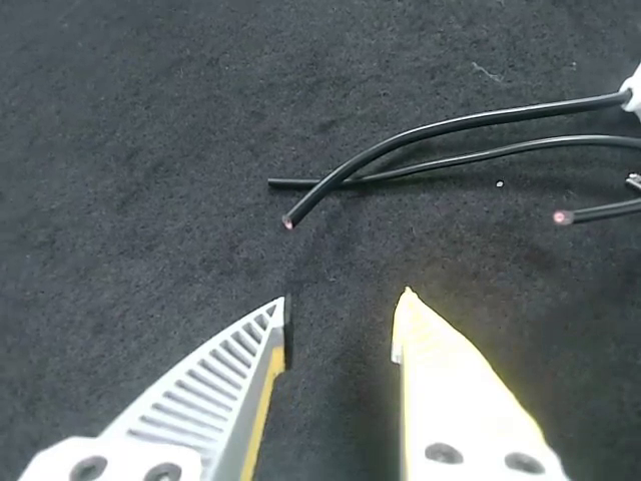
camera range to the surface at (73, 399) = 0.157 m
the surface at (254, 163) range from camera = 0.176 m
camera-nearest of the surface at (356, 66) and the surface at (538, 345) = the surface at (538, 345)
